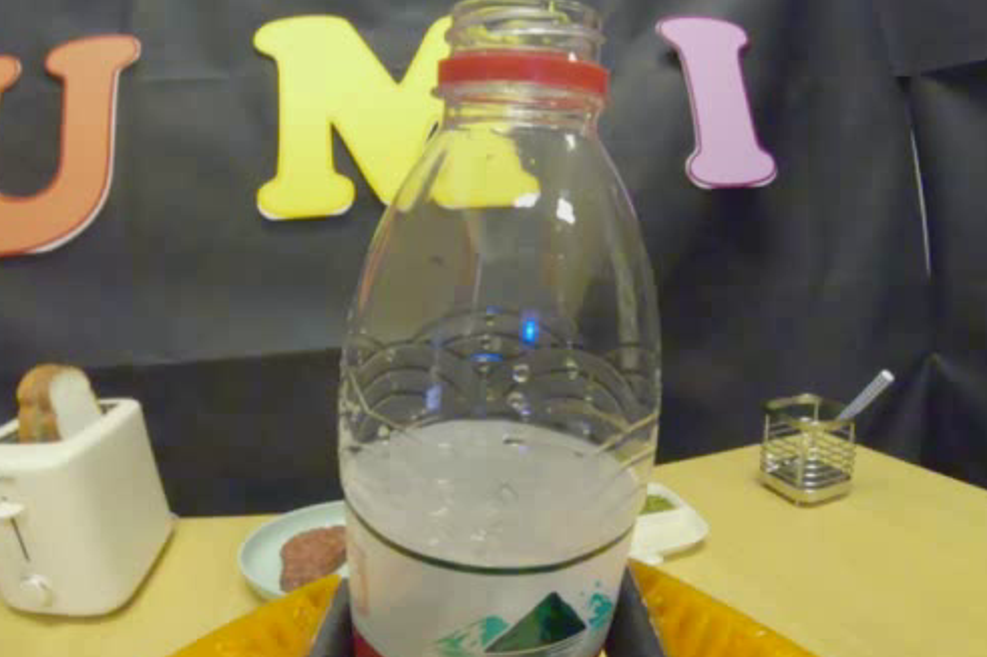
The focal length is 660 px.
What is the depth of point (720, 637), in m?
0.103
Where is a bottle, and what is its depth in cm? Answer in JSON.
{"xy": [503, 324], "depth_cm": 9.4}
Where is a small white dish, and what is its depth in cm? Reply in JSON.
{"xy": [262, 549], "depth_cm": 51.4}
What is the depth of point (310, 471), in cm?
69.6
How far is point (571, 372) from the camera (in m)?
0.096
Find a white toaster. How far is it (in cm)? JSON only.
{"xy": [65, 499], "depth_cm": 38.5}
